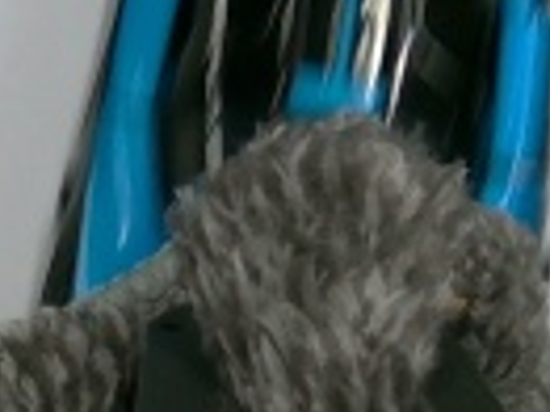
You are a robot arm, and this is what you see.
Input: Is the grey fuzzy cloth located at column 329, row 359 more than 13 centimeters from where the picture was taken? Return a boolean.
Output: False
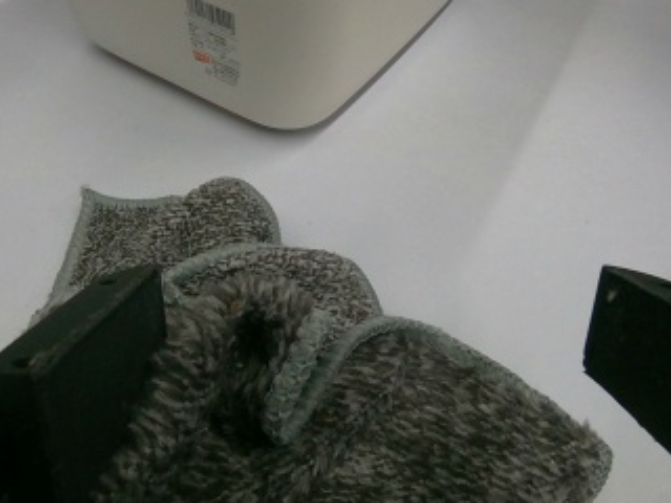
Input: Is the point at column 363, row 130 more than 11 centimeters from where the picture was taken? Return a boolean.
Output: True
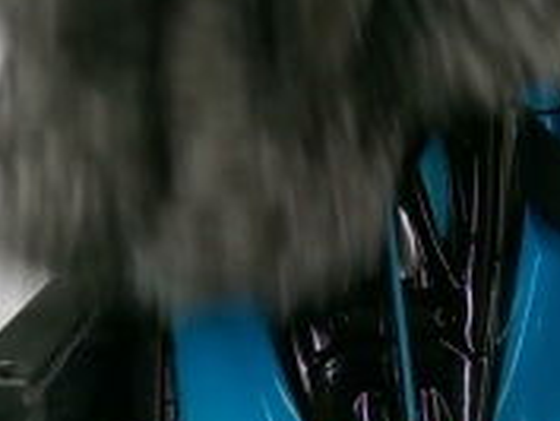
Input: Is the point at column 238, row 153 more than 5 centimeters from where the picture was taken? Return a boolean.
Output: True
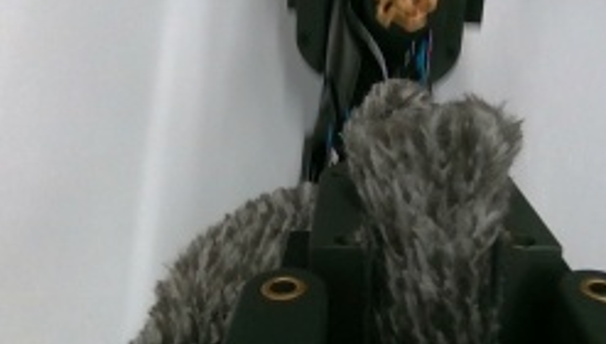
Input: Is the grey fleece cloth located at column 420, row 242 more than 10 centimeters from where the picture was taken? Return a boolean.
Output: False
